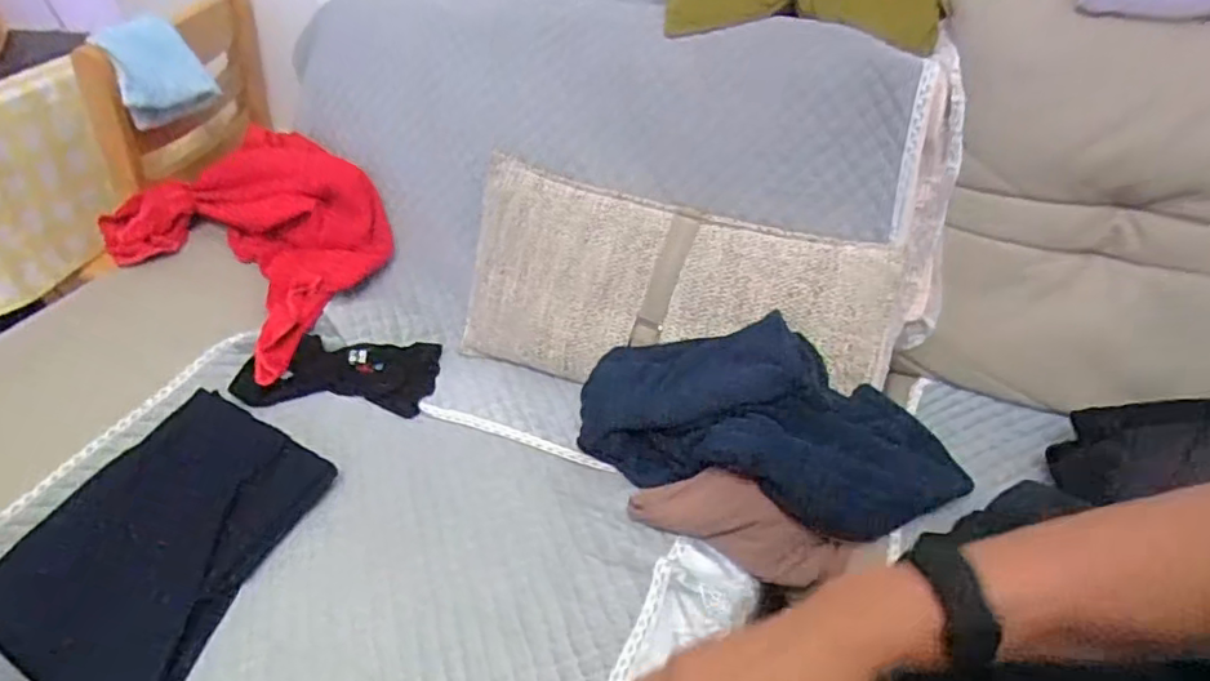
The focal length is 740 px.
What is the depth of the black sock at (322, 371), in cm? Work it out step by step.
Opposite edges: (237, 372), (435, 386)
Physical size ≈ 30.6 cm
Size in pixels = √((435 - 237)² + (386 - 372)²) = 198 px
Depth = focal length × physical size / size in pixels = 740 × 30.6 / 198 = 114.4 cm
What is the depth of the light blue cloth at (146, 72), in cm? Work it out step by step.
Opposite edges: (129, 20), (183, 117)
Physical size ≈ 18.9 cm
Size in pixels = √((183 - 129)² + (117 - 20)²) = 111 px
Depth = focal length × physical size / size in pixels = 740 × 18.9 / 111 = 126.0 cm
